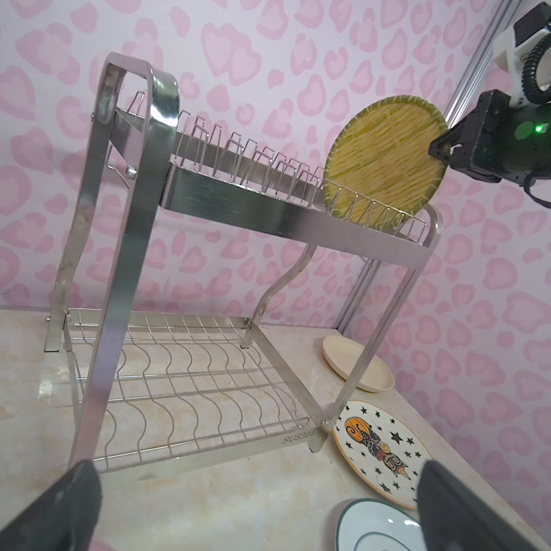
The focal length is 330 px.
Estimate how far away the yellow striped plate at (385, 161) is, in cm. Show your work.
Actual size ≈ 16.5 cm
Opposite edges: (335, 140), (441, 180)
Apparent size = √((441 − 335)² + (180 − 140)²) = 113 px
Distance from the camera = focal length × actual size ÷ apparent size = 330 × 16.5 ÷ 113 = 48.2 cm
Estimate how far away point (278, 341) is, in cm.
85.2
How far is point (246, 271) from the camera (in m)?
0.83
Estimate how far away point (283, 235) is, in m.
0.31
